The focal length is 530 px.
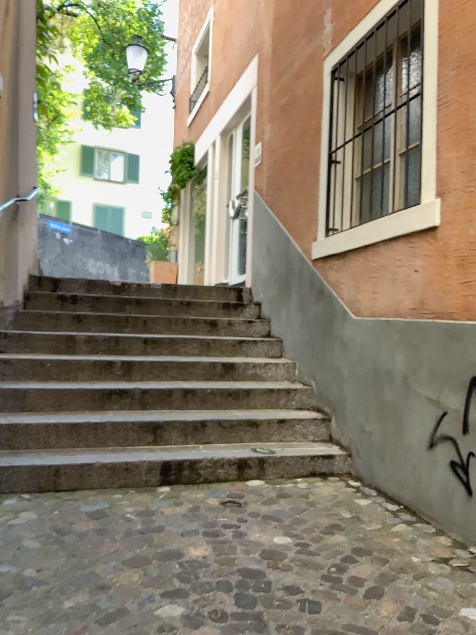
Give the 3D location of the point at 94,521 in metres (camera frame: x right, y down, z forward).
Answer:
(-0.66, 0.93, 2.42)

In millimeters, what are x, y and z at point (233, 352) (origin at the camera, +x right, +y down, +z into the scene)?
(-49, 298, 4348)

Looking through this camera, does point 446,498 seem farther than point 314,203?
No

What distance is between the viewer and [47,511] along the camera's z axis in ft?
8.25

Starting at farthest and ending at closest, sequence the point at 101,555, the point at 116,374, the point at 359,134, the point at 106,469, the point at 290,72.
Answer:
the point at 290,72 → the point at 116,374 → the point at 359,134 → the point at 106,469 → the point at 101,555

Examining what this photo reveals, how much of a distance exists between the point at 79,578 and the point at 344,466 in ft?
6.03

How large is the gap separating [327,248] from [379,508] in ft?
5.79

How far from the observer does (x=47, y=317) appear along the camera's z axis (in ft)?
14.1

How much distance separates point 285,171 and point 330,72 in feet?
3.27

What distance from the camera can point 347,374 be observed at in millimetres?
3430

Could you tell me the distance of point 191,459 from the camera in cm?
309

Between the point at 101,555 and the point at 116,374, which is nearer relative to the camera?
the point at 101,555

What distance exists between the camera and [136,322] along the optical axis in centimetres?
454

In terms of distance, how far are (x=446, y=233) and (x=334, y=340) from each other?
1.23m

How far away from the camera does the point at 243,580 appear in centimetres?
193

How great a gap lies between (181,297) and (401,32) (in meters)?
2.79

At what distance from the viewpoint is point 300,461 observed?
3295 mm

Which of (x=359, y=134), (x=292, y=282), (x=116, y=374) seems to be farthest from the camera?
(x=292, y=282)

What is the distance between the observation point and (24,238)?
14.0 feet

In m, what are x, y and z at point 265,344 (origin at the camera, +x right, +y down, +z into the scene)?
(0.22, 0.25, 4.53)

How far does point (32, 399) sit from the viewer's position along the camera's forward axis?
3445 mm

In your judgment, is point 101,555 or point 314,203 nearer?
point 101,555

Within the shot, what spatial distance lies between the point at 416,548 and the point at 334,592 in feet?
1.88
